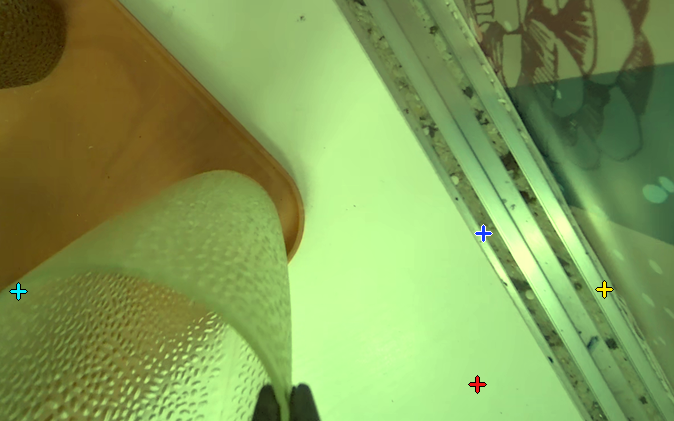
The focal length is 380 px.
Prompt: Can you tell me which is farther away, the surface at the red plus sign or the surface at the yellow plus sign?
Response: The surface at the yellow plus sign.

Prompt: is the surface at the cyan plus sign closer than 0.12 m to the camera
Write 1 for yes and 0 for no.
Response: 1

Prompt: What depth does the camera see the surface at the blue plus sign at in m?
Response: Approximately 0.254 m.

